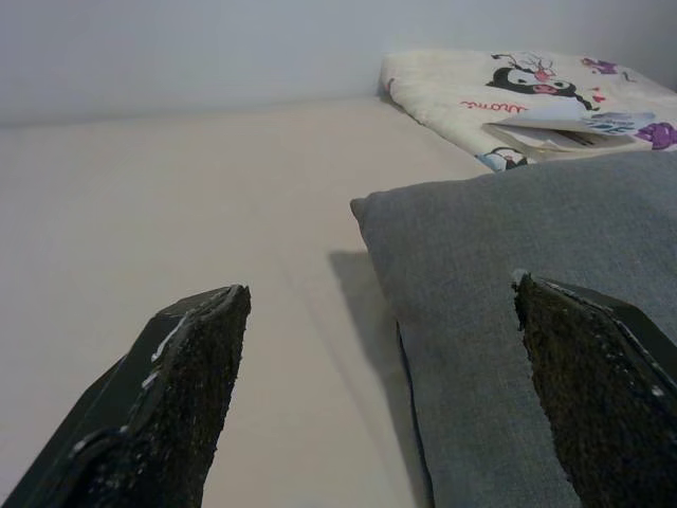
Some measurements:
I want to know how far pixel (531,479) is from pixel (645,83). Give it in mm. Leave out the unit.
1012
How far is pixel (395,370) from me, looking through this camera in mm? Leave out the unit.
319
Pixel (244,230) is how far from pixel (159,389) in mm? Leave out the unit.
411
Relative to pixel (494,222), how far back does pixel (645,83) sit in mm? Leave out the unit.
617
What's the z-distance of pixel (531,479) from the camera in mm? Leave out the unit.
208
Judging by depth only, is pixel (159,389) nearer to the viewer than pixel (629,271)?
Yes
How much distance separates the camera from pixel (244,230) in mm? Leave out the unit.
464
